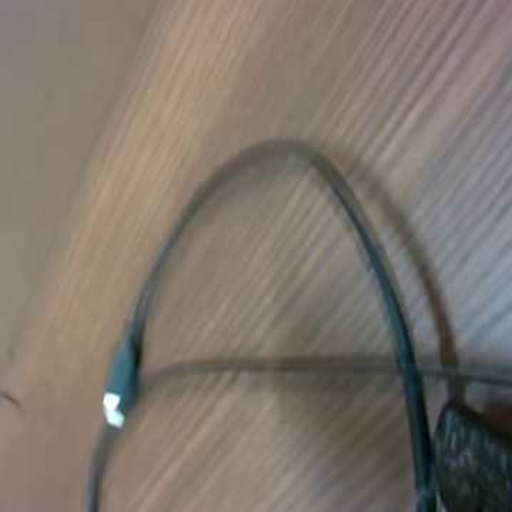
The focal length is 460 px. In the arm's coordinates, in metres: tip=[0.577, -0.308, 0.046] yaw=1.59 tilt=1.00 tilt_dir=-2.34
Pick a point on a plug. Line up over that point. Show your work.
Plug: at (117, 391)
Going straight down, the gripper lands at: (360, 403)
Offset right in the picture ≈ -0.127 m
Offset up in the picture ≈ -0.004 m
Picture right, in the arm's axes = (cos(yaw), sin(yaw)) = (cos(1.59), sin(1.59)) = (-0.019, 1.000)
Picture up, in the arm's axes = (-sin(yaw), cos(yaw)) = (-1.000, -0.019)
Move = offset right × picture right + offset up × picture up = -0.127 × (-0.019, 1.000) + (-0.004) × (-1.000, -0.019) = (0.006, -0.127) m
New position = tip + move = (0.577, -0.308) + (0.006, -0.127) = (0.583, -0.435) m
Distance to move = √(0.006² + (-0.127)²) = 0.127 m
Lined up already (within 0.02 m)? 0.127 ≥ 0.02, so no
